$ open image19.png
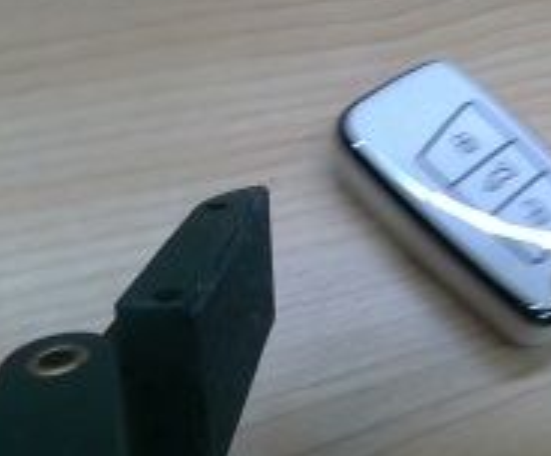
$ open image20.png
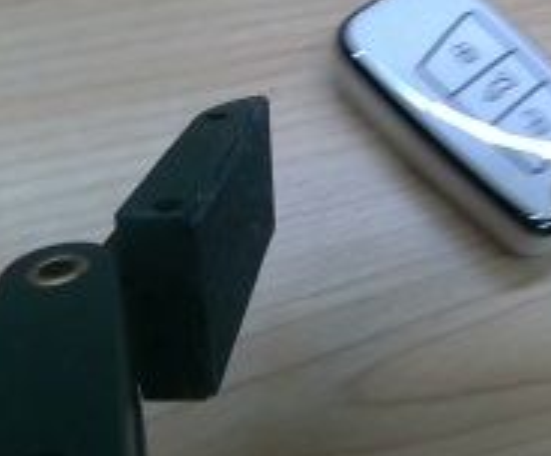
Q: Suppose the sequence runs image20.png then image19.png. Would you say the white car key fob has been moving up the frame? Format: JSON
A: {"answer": "no"}
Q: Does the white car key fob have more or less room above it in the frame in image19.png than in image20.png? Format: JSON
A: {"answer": "more"}
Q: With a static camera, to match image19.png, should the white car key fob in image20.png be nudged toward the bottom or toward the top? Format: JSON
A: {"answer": "toward the bottom"}
